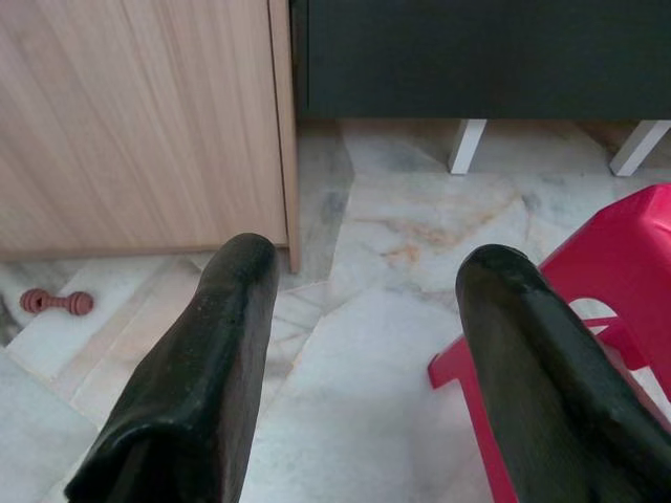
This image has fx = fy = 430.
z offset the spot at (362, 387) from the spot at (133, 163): 116 mm
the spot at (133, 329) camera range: 710 mm
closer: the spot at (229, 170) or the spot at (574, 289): the spot at (574, 289)
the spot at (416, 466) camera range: 608 mm
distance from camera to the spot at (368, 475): 598 mm
